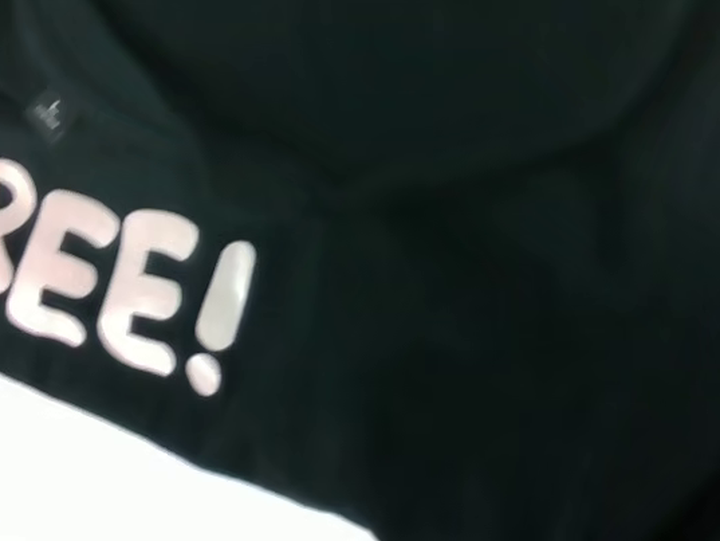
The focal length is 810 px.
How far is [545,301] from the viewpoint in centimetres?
28.5

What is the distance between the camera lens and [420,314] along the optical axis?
292 millimetres

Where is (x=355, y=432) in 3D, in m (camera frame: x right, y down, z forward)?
(-0.001, 0.059, 0.295)

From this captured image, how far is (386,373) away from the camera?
0.963 feet

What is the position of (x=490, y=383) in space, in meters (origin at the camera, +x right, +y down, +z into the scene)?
(0.046, 0.040, 0.288)

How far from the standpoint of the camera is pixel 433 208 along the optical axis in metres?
0.297

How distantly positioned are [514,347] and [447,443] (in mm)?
42

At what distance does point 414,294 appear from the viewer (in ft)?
0.960

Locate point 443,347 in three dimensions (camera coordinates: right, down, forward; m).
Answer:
(0.030, 0.027, 0.291)

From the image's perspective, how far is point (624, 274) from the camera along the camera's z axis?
28.0 centimetres

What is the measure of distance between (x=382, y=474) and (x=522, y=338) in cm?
7.0

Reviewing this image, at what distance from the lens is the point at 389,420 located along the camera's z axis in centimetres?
29.4

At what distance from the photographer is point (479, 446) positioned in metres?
0.289

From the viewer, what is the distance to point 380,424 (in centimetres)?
29.4
